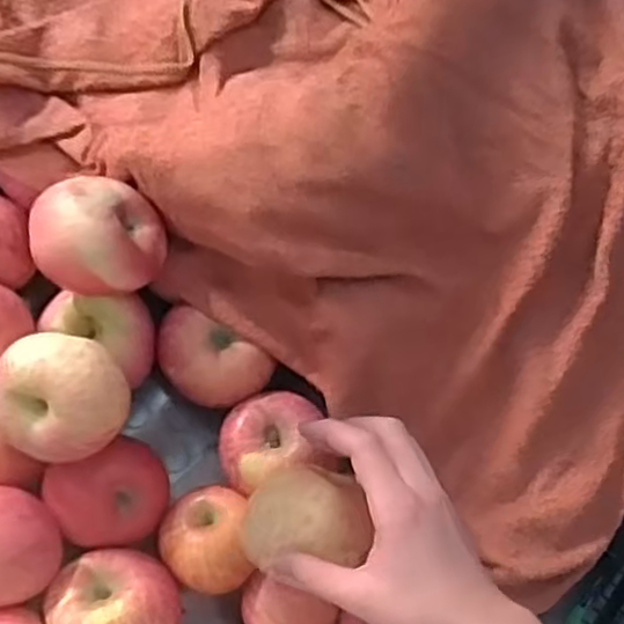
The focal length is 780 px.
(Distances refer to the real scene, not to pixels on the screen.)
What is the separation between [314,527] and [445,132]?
0.837ft

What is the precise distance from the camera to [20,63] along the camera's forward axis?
0.560 metres

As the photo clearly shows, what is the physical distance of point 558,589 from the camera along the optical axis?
1.640 feet

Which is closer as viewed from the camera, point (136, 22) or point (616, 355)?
point (616, 355)

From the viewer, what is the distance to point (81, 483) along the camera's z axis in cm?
52.4

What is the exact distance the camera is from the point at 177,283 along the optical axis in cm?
56.3

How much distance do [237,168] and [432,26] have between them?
15.7 cm

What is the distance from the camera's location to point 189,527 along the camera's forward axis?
51.7 cm

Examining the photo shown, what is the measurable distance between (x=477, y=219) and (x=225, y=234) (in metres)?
0.160

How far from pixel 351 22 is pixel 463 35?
10.9cm

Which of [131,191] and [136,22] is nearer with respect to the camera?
[131,191]

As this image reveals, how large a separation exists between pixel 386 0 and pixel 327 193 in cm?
20.1

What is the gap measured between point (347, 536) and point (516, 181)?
251mm

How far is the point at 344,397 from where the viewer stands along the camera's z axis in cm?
51.6

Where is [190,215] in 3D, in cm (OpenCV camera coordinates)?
(-7.2, -5.5, 52.7)

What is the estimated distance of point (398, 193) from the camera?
1.660 ft

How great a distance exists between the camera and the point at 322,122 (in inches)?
20.60

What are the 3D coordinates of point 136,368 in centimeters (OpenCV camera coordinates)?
(-11.7, 4.3, 56.0)

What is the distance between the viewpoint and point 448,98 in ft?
1.677

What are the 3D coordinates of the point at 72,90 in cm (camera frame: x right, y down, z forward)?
(-14.8, -13.5, 57.3)
